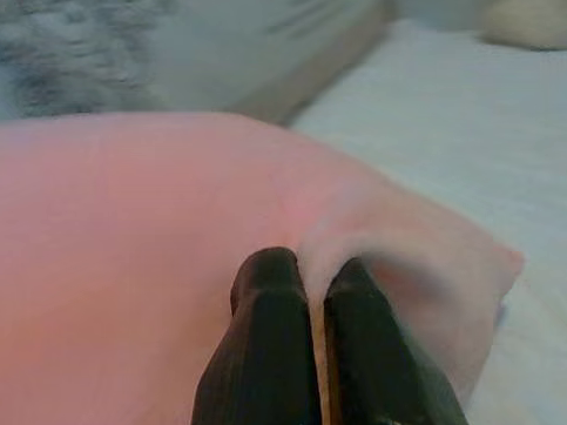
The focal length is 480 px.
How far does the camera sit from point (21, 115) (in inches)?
15.68

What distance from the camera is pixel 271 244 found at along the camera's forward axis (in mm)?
104

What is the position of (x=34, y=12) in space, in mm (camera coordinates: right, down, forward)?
(-214, -171, 410)

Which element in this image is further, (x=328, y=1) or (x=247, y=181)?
(x=328, y=1)

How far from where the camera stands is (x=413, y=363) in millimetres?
65

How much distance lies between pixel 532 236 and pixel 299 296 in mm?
447

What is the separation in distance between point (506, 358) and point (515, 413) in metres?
0.043

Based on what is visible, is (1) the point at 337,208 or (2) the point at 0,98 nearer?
(1) the point at 337,208

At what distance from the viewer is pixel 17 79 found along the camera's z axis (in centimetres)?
39.7

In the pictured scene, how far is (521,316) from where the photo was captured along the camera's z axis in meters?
0.361

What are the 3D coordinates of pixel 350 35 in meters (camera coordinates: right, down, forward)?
(0.131, -0.349, 0.971)

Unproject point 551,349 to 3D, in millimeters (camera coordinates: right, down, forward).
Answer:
(183, 94, 333)

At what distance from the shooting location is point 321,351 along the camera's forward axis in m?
0.073

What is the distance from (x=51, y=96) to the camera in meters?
0.423

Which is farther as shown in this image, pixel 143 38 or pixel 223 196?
pixel 143 38

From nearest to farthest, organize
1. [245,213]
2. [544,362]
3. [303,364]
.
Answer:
[303,364] → [245,213] → [544,362]

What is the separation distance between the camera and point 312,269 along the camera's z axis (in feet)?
0.279

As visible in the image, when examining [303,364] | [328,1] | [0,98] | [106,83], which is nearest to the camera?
[303,364]

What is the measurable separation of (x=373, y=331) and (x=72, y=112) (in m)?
0.437

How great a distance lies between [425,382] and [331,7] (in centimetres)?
92.7

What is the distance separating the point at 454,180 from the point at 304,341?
54.0cm

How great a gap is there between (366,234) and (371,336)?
3.2 cm

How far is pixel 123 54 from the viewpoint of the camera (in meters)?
0.487
